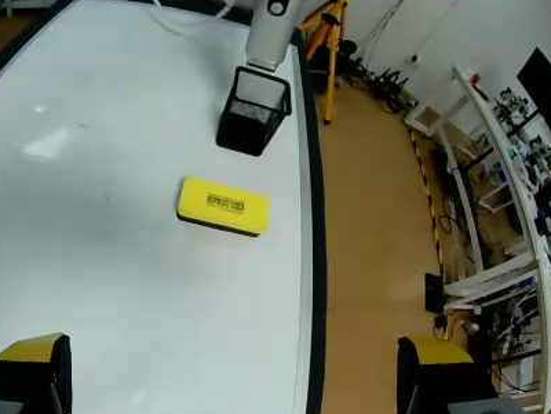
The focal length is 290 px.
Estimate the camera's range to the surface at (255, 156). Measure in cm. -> 43.0 centimeters
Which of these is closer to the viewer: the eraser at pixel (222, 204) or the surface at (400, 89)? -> The eraser at pixel (222, 204)
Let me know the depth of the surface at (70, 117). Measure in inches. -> 13.1 inches
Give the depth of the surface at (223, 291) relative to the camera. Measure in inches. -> 12.6 inches
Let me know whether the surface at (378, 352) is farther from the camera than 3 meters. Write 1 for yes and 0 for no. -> 0
